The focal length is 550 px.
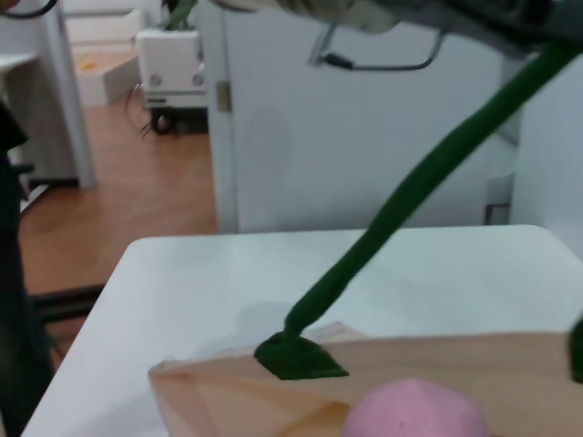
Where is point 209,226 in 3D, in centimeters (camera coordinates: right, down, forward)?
(-36.2, 2.6, 225.0)

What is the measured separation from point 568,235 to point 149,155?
2.74 meters

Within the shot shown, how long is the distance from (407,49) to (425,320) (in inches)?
14.47

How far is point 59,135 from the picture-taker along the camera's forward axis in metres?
2.62

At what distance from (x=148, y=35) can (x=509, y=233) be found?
287.8cm

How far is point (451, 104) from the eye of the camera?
0.78 metres

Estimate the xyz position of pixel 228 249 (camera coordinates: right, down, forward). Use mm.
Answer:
(-93, 41, 740)

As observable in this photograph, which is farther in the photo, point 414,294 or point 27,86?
point 27,86

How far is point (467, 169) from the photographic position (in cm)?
85.0

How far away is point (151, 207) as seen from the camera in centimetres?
246.8

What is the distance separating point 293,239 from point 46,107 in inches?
86.45

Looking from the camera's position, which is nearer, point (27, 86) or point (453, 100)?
point (453, 100)

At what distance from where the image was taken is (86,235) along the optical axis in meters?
2.22

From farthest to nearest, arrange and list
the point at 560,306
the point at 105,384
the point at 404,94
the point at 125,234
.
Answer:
the point at 125,234
the point at 404,94
the point at 560,306
the point at 105,384

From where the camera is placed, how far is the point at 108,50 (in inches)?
161.06

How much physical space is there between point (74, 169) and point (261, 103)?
7.133ft

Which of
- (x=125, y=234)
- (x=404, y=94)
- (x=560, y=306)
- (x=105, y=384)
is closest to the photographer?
(x=105, y=384)

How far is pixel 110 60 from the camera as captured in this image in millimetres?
4052

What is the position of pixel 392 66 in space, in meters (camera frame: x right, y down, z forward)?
(0.128, -0.208, 0.749)

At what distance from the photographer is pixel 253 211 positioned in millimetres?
828

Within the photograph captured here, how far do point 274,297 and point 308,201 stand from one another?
23.3cm

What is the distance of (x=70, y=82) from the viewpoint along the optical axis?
2545 millimetres

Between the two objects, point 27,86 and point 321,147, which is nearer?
point 321,147
